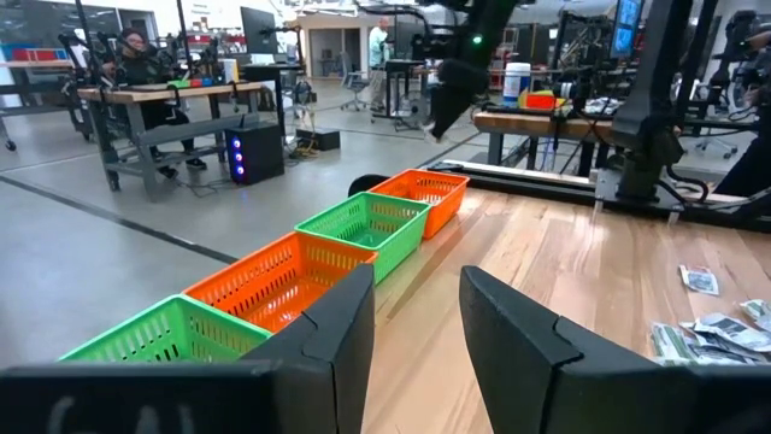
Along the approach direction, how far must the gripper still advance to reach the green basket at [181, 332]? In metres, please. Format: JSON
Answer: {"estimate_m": 0.174}
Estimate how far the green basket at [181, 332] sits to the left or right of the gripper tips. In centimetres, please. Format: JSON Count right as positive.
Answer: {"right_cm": -18.2}
